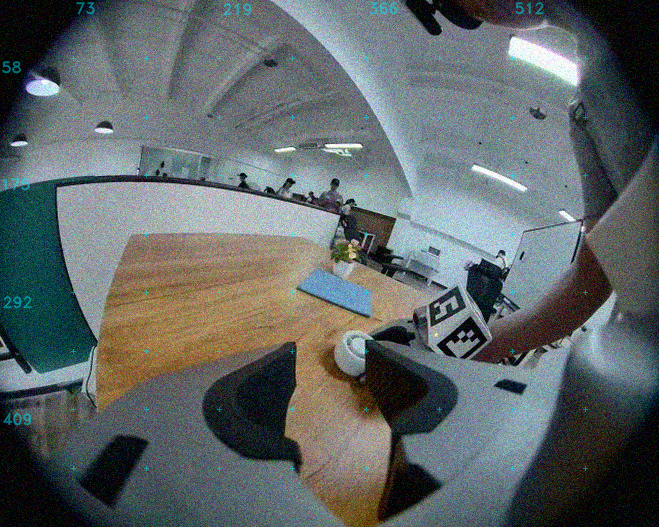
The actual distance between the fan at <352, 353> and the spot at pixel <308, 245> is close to 81.0 cm.
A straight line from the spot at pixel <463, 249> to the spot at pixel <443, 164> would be 240.4 cm long.
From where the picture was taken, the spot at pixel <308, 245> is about 96.4 cm away.
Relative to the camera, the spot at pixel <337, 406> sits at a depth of 16.3 cm.
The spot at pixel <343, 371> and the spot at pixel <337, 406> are 5.5 cm apart.
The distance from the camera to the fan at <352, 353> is 20.9 cm.
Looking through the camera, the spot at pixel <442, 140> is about 242.1 cm away.
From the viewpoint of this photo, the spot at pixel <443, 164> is 320.9 cm away.
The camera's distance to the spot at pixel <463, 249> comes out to 347.6 cm.
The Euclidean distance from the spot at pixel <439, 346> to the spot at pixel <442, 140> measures 434.1 cm.
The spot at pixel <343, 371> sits 21.2 cm from the camera.
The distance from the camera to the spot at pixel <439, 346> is 14.4 cm.
